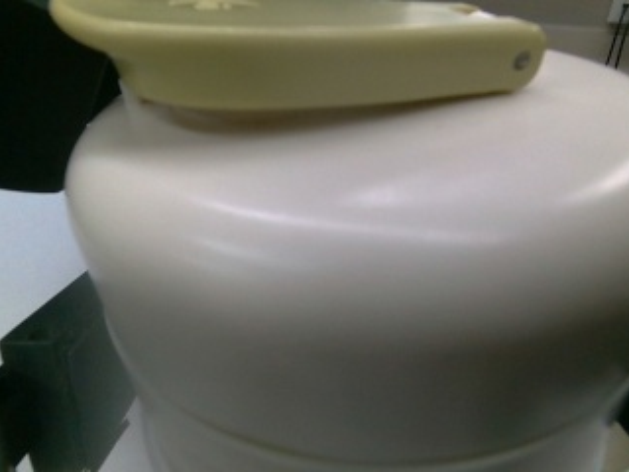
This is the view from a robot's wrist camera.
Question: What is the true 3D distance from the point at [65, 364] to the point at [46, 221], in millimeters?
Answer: Just about 229 mm.

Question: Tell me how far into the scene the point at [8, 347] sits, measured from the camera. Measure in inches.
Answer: I'd say 2.4 in.

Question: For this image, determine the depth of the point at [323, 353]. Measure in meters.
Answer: It's 0.045 m away.

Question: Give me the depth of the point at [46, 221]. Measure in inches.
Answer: About 9.9 in.

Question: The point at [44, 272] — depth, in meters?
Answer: 0.212 m or so.

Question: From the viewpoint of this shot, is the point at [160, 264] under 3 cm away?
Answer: No.

